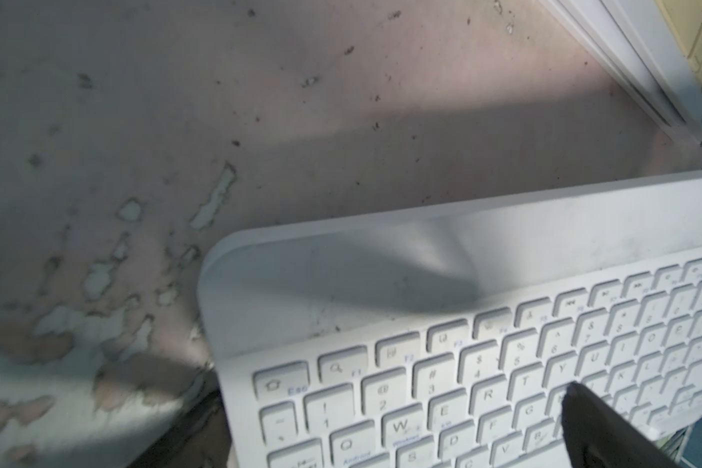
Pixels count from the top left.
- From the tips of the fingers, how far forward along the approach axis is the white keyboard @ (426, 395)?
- Close to 0.3 inches.
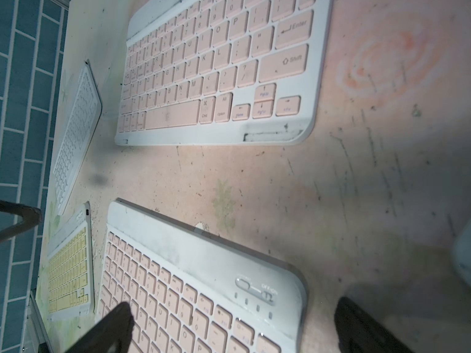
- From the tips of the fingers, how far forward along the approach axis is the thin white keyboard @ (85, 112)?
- Close to 12.3 inches.
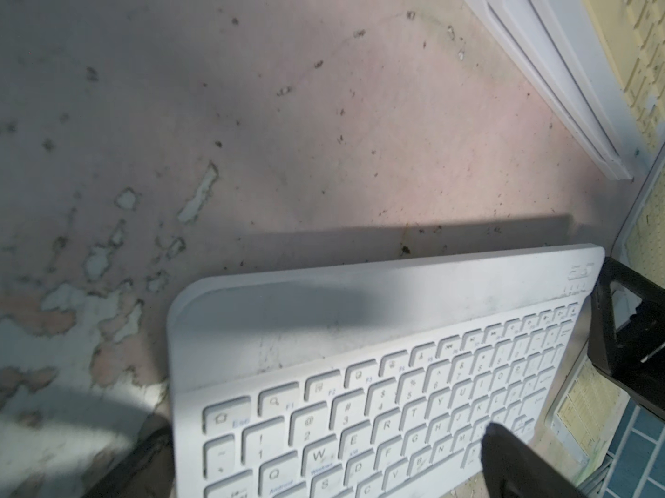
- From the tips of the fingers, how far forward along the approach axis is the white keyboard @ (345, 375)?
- Close to 1.1 inches.
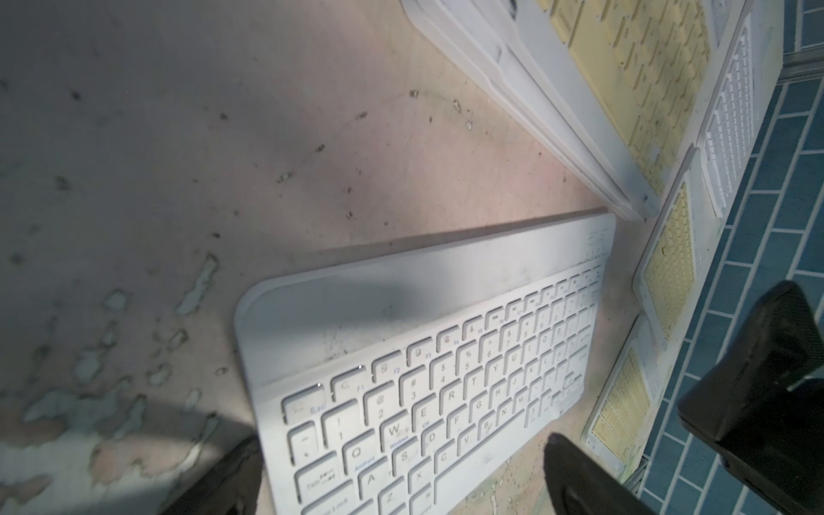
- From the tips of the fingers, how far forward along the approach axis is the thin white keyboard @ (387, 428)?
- Close to 0.7 inches.
